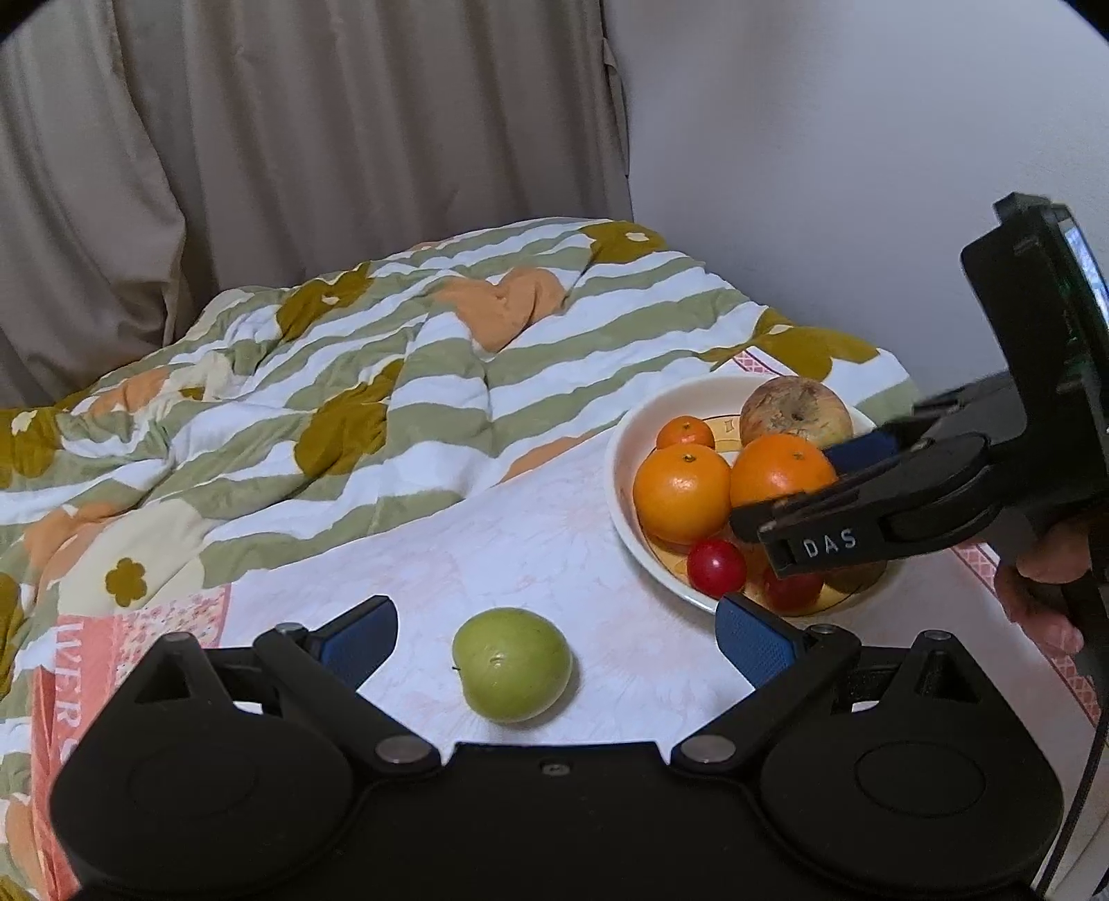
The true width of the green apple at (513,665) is 0.051 m.
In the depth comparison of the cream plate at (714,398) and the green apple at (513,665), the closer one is the green apple.
